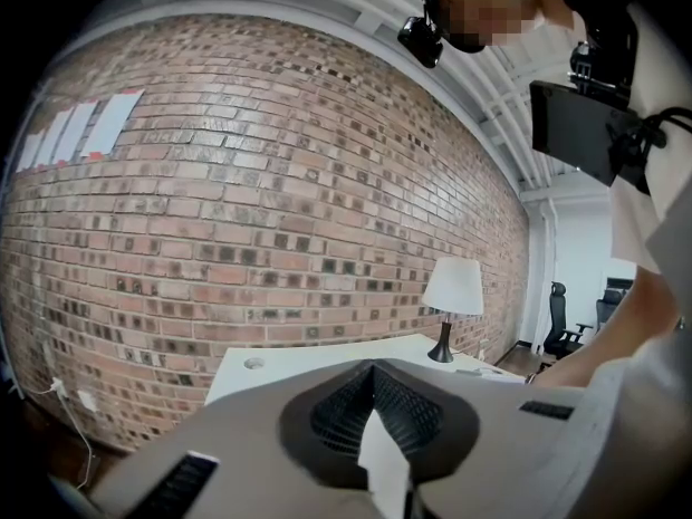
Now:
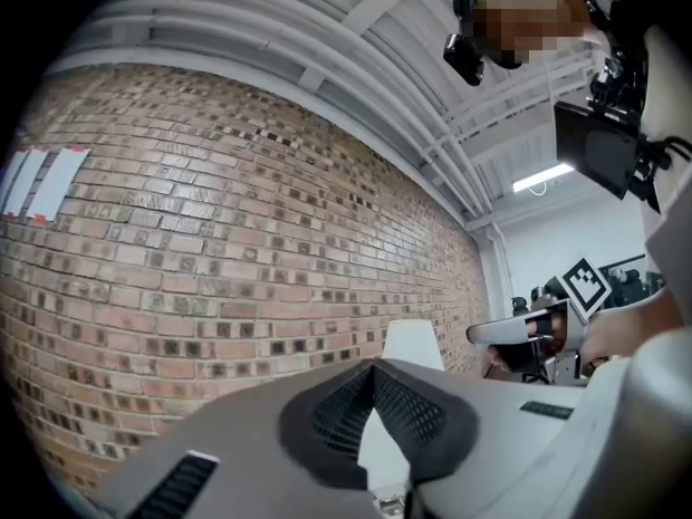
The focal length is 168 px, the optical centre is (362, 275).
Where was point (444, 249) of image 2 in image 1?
[495, 212]
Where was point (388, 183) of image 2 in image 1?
[447, 131]
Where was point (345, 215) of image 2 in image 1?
[403, 154]
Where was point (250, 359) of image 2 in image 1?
[302, 272]
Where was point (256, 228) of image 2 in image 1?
[318, 152]
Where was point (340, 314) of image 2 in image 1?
[389, 246]
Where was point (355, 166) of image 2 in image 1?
[414, 109]
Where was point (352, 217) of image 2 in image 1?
[409, 156]
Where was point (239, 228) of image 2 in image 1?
[302, 150]
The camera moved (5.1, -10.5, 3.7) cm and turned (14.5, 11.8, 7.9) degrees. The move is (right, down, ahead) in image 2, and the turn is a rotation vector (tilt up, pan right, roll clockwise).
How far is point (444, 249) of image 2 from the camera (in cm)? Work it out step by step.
In image 1: (495, 212)
Lens distortion: too large to triangulate
Depth by eye ≈ 151.5 cm
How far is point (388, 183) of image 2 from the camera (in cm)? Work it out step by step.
In image 1: (447, 131)
Lens distortion: too large to triangulate
Depth by eye ≈ 112.8 cm
